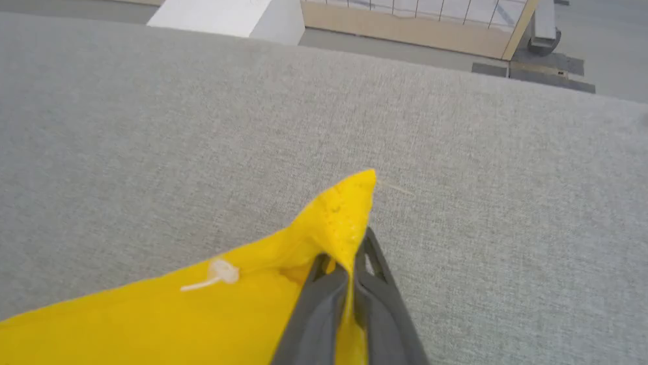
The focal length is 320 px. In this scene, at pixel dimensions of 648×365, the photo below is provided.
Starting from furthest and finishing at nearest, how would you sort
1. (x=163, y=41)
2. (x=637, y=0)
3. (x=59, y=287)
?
(x=637, y=0)
(x=163, y=41)
(x=59, y=287)

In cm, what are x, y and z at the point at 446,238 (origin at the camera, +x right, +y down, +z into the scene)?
(6.2, 2.8, 15.8)

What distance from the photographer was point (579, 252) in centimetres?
14.9

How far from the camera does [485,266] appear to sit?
0.490 feet

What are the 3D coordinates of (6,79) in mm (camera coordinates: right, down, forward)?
(-249, -81, 258)

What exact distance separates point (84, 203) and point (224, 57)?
0.443 ft

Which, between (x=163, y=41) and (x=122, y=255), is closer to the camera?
(x=122, y=255)

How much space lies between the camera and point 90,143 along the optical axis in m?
0.210

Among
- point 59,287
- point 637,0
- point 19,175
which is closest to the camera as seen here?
point 59,287

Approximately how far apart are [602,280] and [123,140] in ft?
0.903

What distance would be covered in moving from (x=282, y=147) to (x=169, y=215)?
7.3 centimetres

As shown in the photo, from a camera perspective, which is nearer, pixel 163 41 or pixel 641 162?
pixel 641 162

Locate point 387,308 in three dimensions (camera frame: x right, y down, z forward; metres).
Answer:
(0.014, 0.029, 0.071)

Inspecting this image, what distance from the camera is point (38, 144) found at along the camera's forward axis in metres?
0.214

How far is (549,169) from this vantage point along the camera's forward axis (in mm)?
175

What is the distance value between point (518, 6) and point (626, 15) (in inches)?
13.54

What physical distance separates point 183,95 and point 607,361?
0.274m

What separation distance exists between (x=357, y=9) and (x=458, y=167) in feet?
2.096

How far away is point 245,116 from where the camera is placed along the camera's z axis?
0.210 m

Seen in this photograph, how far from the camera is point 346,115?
205 millimetres

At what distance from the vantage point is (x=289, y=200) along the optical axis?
175 millimetres

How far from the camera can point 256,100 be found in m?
0.217

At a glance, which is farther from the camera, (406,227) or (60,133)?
(60,133)
